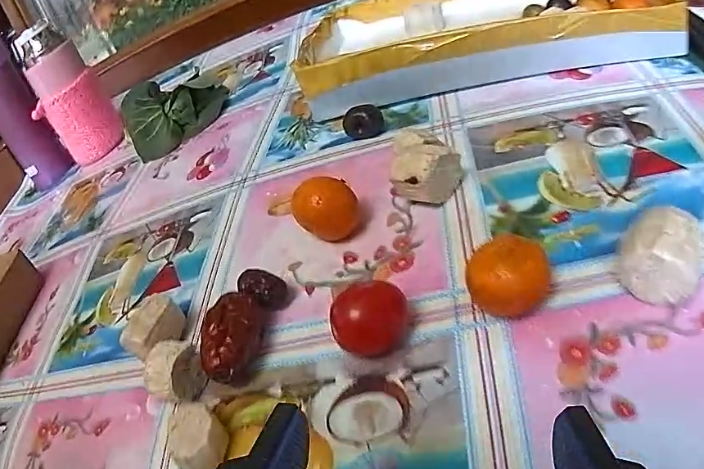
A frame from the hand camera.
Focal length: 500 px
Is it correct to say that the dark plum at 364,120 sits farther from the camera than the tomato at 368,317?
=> yes
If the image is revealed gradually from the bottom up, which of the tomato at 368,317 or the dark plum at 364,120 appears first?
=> the tomato
